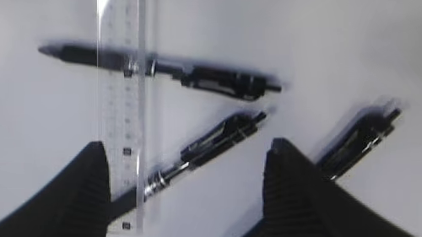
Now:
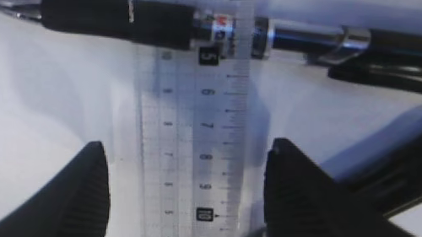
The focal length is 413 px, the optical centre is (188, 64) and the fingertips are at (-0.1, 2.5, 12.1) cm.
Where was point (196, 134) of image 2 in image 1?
[123, 108]
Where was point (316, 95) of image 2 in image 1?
[179, 94]
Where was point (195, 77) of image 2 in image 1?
[122, 82]
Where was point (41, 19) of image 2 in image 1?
[61, 58]
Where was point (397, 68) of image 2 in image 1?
[209, 82]
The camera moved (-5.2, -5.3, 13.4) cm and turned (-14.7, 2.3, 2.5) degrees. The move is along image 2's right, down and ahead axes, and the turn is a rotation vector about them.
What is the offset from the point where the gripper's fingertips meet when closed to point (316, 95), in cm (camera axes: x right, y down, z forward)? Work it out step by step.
In image 1: (179, 94)
Lens distortion: small
Corrected for the turn = (179, 94) rotated by (14.7, -2.3, -2.5) degrees = (161, -12)
Disparity in x = 161 − 316 = -155 px
Pixels from centre = 161 − 188 = -27 px
Depth = (focal length × move right − pixels from centre × move ahead) ÷ disparity = (413 × (-5.2) − (-27) × 13.4) ÷ (-155) = (-2147.6 − (-361.8)) ÷ (-155) = -1785.8 ÷ (-155) = 11.5 cm
Right of the camera = (x − centre x) × depth ÷ focal length = (316 − 188) × 11.5 ÷ 413 = 3.6 cm
Down from the camera = (y − centre y) × depth ÷ focal length = (95 − 64) × 11.5 ÷ 413 = 0.9 cm
From the fingertips = (right, down, depth) − fingertips = (3.6, 0.9, 11.5) − (-0.1, 2.5, 12.1) = (3.7, -1.6, -0.6) cm
Between the fingers? no
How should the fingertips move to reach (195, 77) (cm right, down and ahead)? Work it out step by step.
In image 1: (122, 82)
Lens distortion: small
Corrected for the turn = (122, 82) rotated by (14.7, -2.3, -2.5) degrees = (102, -22)
Disparity in y = -22 − 77 = -99 px
Pixels from centre = -22 − 64 = -86 px
Depth = (focal length × move down − pixels from centre × move ahead) ÷ disparity = (413 × (-5.3) − (-86) × 13.4) ÷ (-99) = (-2188.9 − (-1152.4)) ÷ (-99) = -1036.5 ÷ (-99) = 10.5 cm
Right of the camera = (x − centre x) × depth ÷ focal length = (195 − 188) × 10.5 ÷ 413 = 0.2 cm
Down from the camera = (y − centre y) × depth ÷ focal length = (77 − 64) × 10.5 ÷ 413 = 0.3 cm
From the fingertips = (right, down, depth) − fingertips = (0.2, 0.3, 10.5) − (-0.1, 2.5, 12.1) = (0.3, -2.2, -1.6) cm
Between the fingers? no
